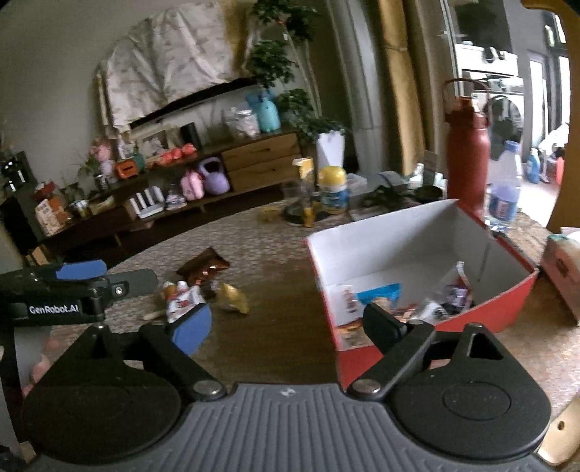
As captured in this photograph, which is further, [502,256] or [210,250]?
[210,250]

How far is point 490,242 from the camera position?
0.319m

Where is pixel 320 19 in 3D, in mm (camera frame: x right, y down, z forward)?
(217, -1439, 1311)

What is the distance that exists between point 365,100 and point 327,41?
1.623ft

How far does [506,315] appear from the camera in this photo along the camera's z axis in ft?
0.845

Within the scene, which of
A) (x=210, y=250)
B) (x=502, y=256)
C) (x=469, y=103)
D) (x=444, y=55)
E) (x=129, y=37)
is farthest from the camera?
(x=129, y=37)

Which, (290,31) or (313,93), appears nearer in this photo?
(290,31)

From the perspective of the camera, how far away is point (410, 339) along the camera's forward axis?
0.075 m

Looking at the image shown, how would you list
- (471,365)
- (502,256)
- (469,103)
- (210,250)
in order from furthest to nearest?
(210,250) → (469,103) → (502,256) → (471,365)

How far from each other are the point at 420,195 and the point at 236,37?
1.695m

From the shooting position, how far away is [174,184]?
1.859 m

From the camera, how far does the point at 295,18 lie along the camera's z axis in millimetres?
1266

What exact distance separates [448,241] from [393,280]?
13.3 cm

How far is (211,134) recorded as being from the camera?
1.886m

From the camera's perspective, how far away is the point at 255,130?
165.4 cm

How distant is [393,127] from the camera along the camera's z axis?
1508 mm

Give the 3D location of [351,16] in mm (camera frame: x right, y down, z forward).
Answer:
(376, -1326, 1148)

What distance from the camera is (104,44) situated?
1301 millimetres

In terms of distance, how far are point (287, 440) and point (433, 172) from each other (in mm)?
656

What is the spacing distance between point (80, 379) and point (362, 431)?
0.067m

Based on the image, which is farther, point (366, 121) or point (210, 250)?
point (366, 121)

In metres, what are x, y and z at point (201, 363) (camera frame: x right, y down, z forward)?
(-0.135, 0.189, 0.379)

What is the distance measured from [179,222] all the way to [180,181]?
1.179 ft
